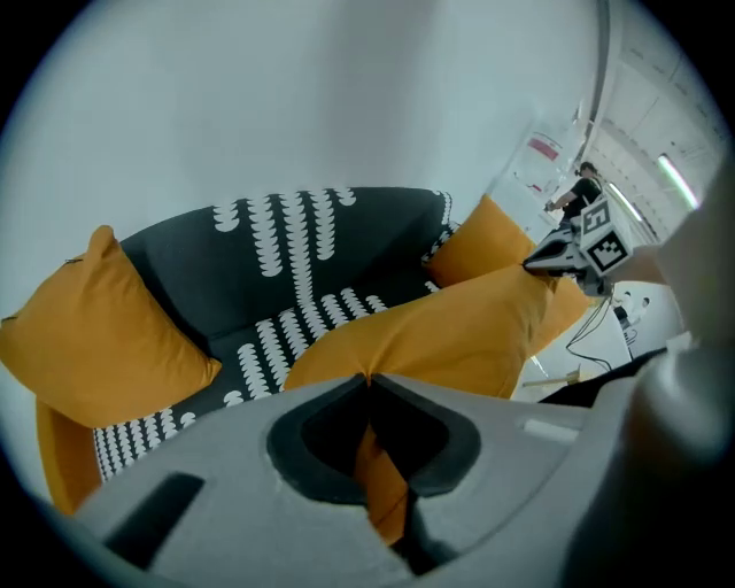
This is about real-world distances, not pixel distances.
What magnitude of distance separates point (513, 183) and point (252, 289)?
4.167 ft

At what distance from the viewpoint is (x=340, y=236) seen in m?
0.42

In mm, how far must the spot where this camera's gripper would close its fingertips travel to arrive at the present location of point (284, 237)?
337

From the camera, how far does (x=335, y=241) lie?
1.383 ft

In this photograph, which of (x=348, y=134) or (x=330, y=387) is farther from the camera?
(x=348, y=134)

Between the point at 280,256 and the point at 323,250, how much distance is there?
104 mm

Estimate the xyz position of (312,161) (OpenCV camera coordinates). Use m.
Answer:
(-0.117, -0.279, 0.313)

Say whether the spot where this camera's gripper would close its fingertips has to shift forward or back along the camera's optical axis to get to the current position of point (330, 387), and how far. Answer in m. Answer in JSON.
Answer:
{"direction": "back", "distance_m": 0.023}

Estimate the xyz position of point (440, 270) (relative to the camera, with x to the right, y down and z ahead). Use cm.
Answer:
(28.2, -8.0, 64.0)

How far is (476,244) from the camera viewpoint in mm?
524

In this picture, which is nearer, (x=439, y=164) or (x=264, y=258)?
(x=264, y=258)

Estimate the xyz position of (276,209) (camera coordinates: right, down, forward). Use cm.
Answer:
(-18.3, -16.3, 30.6)

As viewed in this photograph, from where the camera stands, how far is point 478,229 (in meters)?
0.52

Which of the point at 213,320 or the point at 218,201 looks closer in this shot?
the point at 218,201

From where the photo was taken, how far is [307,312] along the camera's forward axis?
0.50 m

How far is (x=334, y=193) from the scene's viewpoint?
37.5 centimetres

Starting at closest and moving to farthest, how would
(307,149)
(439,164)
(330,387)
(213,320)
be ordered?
(330,387), (307,149), (213,320), (439,164)

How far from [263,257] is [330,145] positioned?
0.28 meters

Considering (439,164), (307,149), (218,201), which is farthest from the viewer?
(439,164)

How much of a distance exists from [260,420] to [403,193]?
1.939ft

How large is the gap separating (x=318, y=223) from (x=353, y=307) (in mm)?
273

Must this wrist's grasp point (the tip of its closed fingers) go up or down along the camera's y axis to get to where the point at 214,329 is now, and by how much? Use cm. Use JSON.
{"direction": "down", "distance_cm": 4.2}

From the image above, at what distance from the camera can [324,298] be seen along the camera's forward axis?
533mm

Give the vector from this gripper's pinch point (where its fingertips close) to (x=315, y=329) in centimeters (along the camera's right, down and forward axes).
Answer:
(-15.4, 5.3, 35.7)

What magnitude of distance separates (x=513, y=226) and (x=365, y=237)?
1.601 feet

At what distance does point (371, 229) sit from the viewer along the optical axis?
47.1cm

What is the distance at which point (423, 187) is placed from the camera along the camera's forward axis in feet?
1.83
